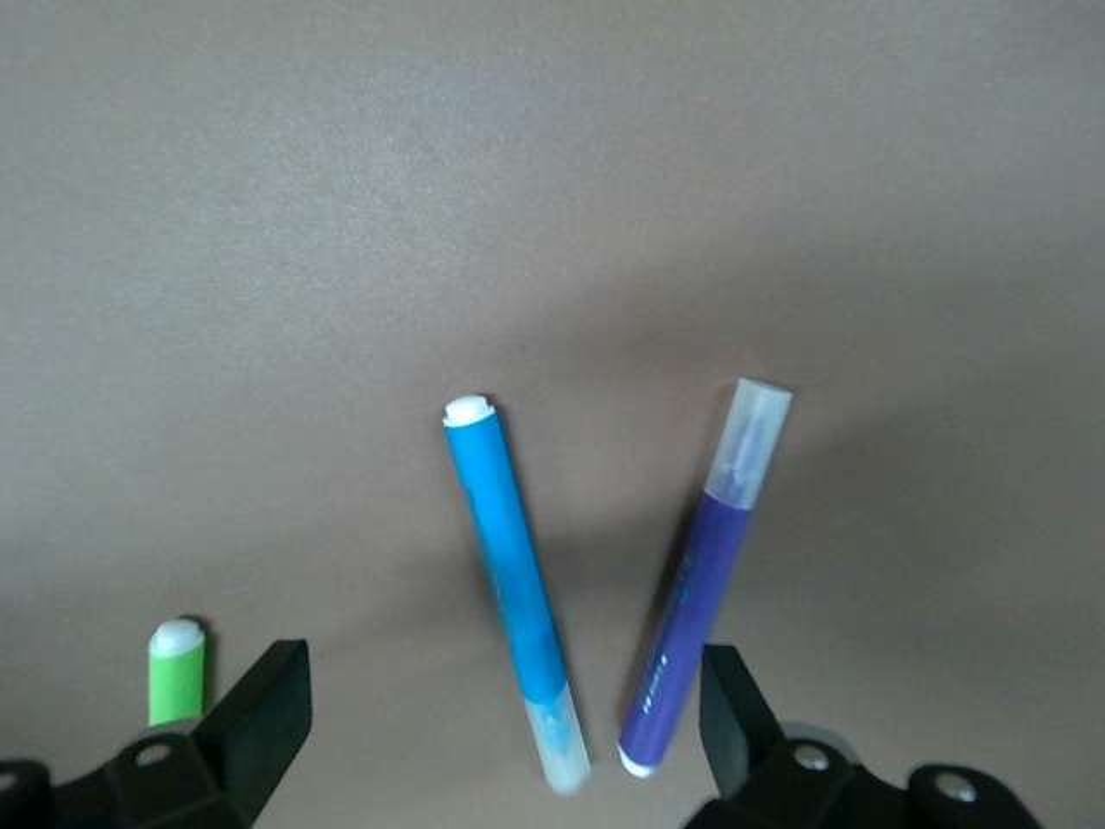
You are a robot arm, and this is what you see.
Measured side to side, is the marker @ (x=753, y=423) larger than 3 centimeters? (Y/N)
N.
what is distance of the marker @ (x=753, y=423) to the camera
No need to be exact.
About 19 centimeters.
